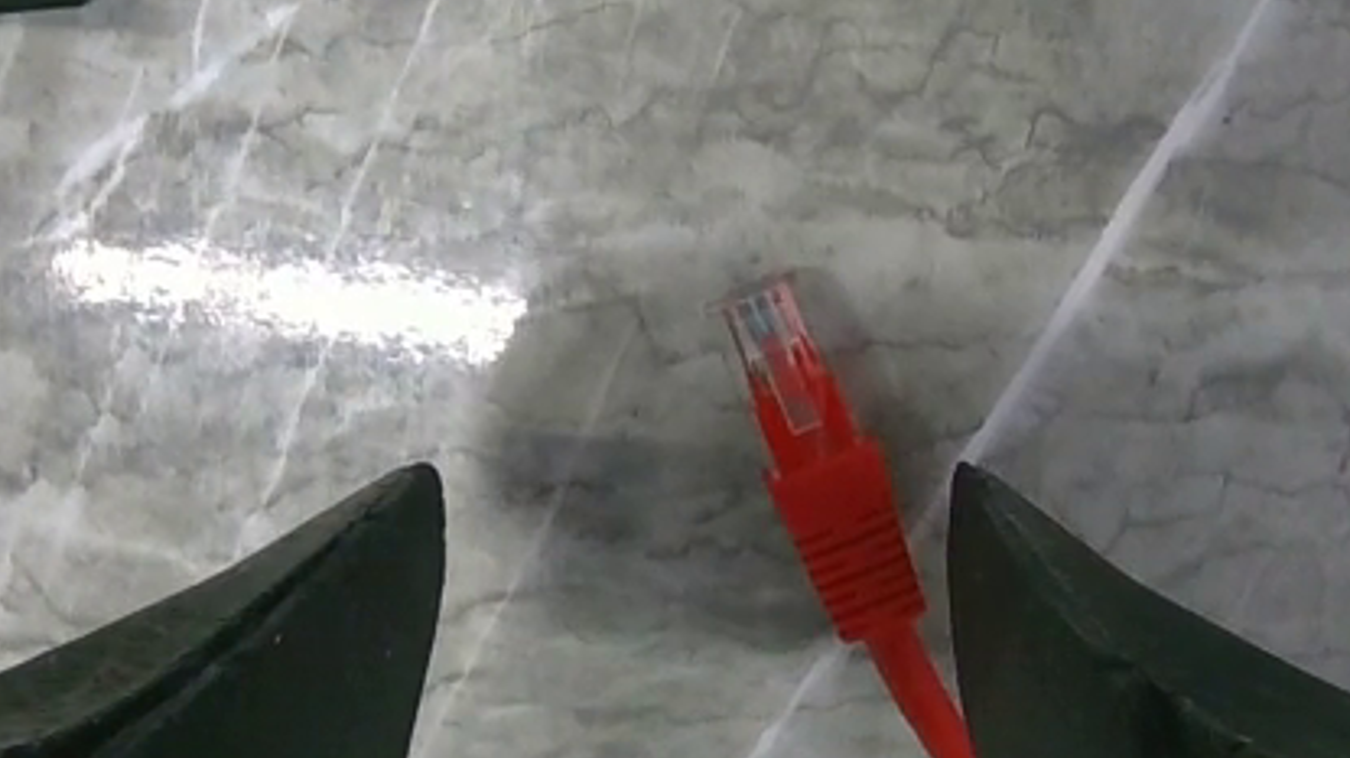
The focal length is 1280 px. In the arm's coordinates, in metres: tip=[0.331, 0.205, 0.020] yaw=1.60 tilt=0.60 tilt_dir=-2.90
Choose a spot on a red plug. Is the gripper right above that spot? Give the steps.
Red plug: at (827, 479)
Spot straight below the gripper: (702, 472)
Offset right in the picture ~ 0.016 m
Offset up in the picture ~ 0.003 m
Picture right, in the arm's axes = (cos(yaw), sin(yaw)) = (cos(1.60), sin(1.60)) = (-0.029, 1.000)
Picture up, in the arm's axes = (-sin(yaw), cos(yaw)) = (-1.000, -0.029)
Move = offset right * picture right + offset up * picture up = 0.016 * (-0.029, 1.000) + 0.003 * (-1.000, -0.029) = (-0.003, 0.016) m
Target = tip + move = (0.331, 0.205) + (-0.003, 0.016) = (0.328, 0.221) m
Length of the move = sqrt((-0.003)**2 + 0.016**2) = 0.016 m
Lined up (within 0.02 m)? 0.016 < 0.02, so yes
